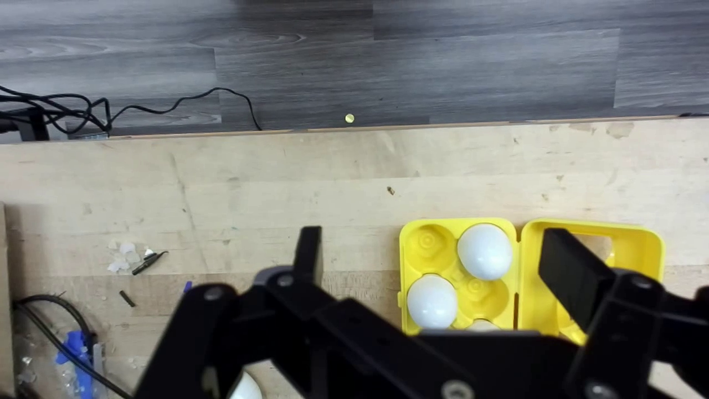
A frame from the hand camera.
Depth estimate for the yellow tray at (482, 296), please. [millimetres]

381 millimetres

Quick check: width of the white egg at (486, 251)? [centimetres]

4.5 centimetres

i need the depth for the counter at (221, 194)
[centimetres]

39.3 centimetres

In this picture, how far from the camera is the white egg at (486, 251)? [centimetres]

33.8 centimetres

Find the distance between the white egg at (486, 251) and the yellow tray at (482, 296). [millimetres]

65 millimetres

